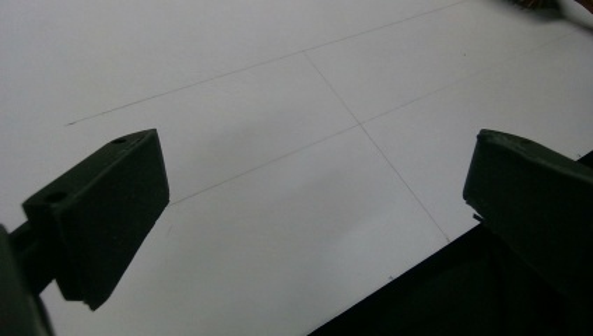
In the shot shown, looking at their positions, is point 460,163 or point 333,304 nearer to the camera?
point 333,304

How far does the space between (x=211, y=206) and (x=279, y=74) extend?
13.0 centimetres

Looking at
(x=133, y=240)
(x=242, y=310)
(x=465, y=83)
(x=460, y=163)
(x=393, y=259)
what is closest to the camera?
(x=133, y=240)

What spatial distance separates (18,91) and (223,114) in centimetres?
15.5

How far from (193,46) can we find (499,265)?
295 millimetres

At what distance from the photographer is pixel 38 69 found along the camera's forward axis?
0.791ft

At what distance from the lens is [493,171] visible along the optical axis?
75mm

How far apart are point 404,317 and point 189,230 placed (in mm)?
142

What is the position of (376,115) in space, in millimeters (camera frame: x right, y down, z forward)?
(66, -44, 251)

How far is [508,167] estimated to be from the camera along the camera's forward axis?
2.77 inches

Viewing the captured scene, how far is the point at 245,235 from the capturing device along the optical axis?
193mm

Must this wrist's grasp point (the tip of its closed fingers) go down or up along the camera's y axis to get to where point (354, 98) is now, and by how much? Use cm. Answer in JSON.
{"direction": "up", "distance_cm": 5.4}

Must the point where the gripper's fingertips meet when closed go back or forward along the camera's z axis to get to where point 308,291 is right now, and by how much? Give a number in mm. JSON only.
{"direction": "forward", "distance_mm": 73}

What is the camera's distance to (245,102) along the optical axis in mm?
245

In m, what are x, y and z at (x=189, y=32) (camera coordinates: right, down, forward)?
(-0.099, -0.125, 0.278)

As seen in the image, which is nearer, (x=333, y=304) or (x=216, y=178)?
(x=333, y=304)

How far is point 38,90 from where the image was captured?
231 millimetres

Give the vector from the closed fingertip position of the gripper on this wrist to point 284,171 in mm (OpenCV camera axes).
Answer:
(-13, 7, 111)

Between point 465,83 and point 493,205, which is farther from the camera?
point 465,83

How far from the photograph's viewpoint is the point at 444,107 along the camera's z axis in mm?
263

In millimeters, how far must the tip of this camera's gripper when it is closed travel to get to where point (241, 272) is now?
107

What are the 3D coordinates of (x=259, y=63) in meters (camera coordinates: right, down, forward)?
(-0.033, -0.092, 0.268)

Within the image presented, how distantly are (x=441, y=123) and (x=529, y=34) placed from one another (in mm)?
184

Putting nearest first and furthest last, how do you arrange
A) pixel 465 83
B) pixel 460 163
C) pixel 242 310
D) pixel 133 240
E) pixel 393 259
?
pixel 133 240, pixel 242 310, pixel 393 259, pixel 460 163, pixel 465 83

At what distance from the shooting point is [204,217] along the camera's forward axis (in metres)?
0.196

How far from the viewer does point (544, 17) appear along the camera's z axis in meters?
0.343
